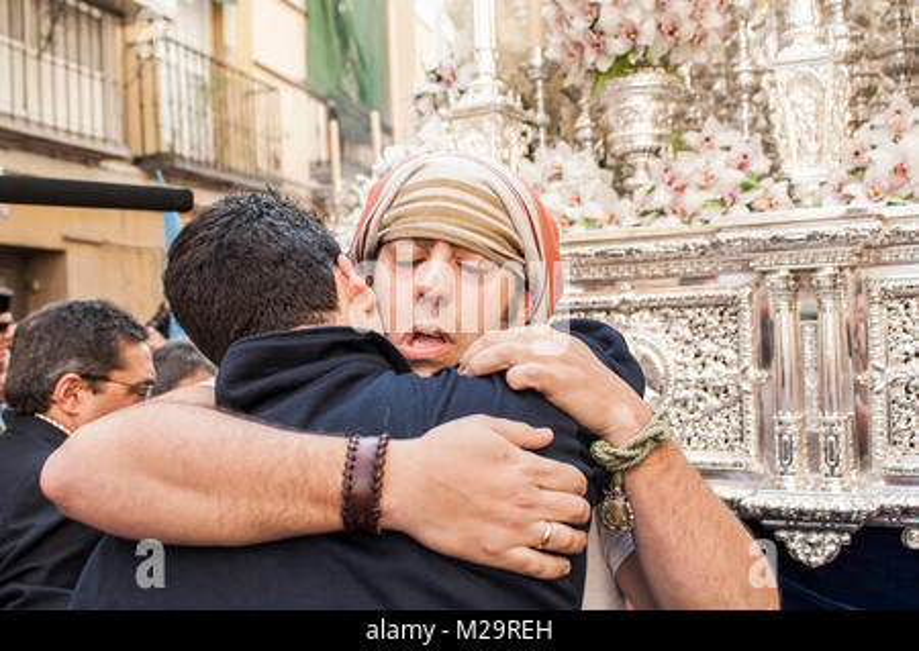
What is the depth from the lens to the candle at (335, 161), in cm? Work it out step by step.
Opposite edges: (332, 118), (337, 192)
Actual size across the view ≈ 36.1 cm
Size in pixels = √((337 − 332)² + (192 − 118)²) = 74 px
Focal length ≈ 900 px
Distance = focal length × actual size ÷ size in pixels = 900 × 36.1 ÷ 74 = 439.1 cm
